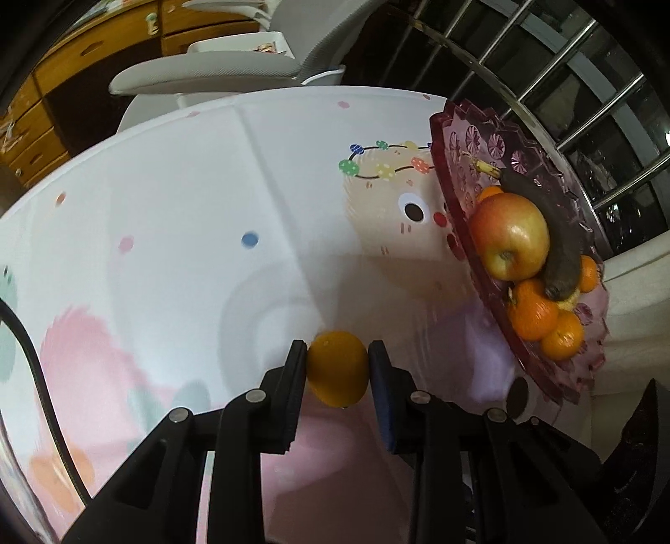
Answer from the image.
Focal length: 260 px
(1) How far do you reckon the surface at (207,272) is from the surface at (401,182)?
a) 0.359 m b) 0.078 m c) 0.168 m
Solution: c) 0.168 m
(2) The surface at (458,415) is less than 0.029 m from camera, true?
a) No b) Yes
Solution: a) No
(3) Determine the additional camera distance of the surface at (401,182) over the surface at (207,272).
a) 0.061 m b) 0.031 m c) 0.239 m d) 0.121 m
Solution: a) 0.061 m
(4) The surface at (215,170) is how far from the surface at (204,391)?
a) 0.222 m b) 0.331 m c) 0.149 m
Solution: c) 0.149 m
